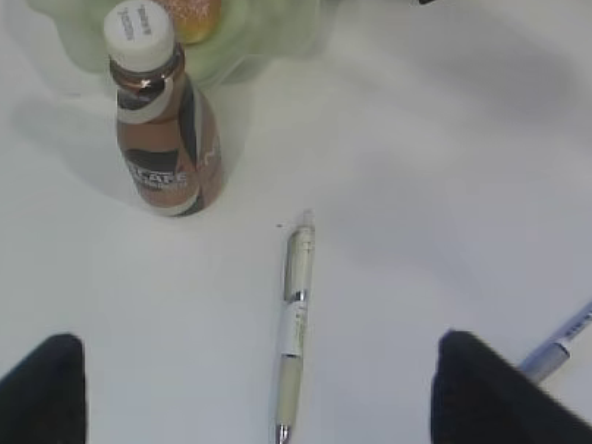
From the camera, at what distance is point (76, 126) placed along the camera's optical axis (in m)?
0.490

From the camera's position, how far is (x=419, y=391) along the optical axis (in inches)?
16.65

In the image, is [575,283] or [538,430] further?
[575,283]

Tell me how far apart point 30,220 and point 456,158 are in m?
0.283

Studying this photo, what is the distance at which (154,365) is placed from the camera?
0.424m

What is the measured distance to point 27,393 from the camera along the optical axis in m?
0.095

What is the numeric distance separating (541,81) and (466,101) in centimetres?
5.5

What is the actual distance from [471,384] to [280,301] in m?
0.342

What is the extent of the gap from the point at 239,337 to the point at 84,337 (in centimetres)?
9.4

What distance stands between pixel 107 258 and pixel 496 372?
0.376m

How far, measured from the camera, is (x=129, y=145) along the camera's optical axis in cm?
38.9

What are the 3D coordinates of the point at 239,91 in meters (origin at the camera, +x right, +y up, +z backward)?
(-0.040, 0.092, -0.505)

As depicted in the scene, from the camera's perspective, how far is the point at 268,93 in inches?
19.87

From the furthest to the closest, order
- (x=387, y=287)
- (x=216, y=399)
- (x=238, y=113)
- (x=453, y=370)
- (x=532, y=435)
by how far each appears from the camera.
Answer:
1. (x=238, y=113)
2. (x=387, y=287)
3. (x=216, y=399)
4. (x=453, y=370)
5. (x=532, y=435)

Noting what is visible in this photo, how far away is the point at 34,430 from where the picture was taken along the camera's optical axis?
9.4cm

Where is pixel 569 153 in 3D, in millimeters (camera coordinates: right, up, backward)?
(179, 46, -489)

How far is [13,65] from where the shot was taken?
1.676ft

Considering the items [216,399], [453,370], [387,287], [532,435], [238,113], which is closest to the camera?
[532,435]

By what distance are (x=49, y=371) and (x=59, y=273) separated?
0.364 m

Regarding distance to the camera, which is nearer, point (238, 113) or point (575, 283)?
point (575, 283)

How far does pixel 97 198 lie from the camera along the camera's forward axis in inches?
18.42

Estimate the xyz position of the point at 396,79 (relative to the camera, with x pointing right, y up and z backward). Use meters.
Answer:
(0.070, 0.100, -0.511)

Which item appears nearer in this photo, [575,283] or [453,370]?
[453,370]
